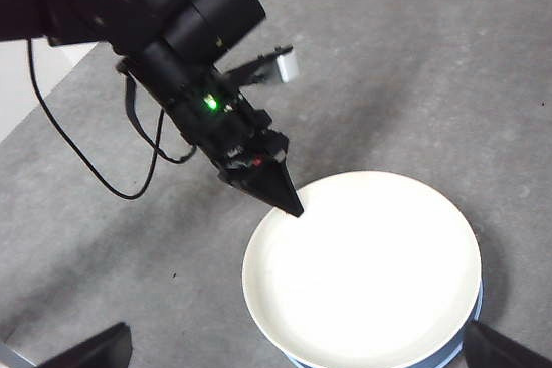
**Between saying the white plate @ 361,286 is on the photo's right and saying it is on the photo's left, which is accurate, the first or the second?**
the first

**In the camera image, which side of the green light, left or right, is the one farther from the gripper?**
left

